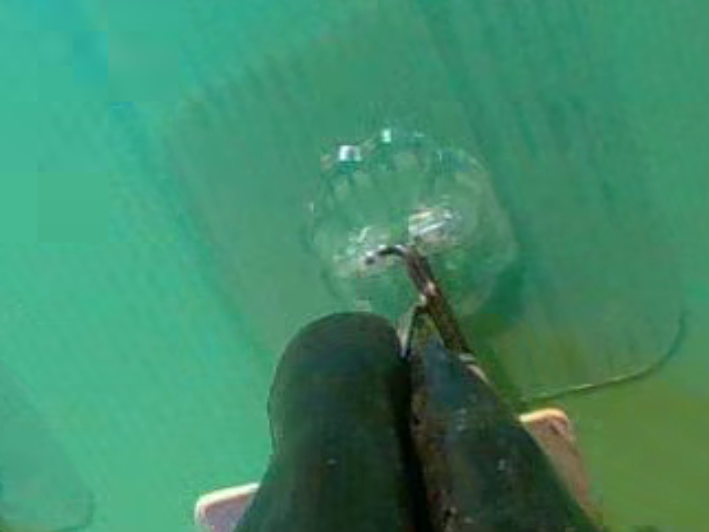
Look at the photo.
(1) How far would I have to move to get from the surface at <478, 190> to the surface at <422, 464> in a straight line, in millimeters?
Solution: 42 mm
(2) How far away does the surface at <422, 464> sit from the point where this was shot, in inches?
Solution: 3.1 in
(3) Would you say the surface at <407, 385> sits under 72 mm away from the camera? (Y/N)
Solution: N
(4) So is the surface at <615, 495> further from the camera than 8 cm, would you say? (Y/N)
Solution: Y
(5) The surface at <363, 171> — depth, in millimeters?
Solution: 112 mm
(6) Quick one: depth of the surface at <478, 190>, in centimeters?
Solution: 10.9 cm
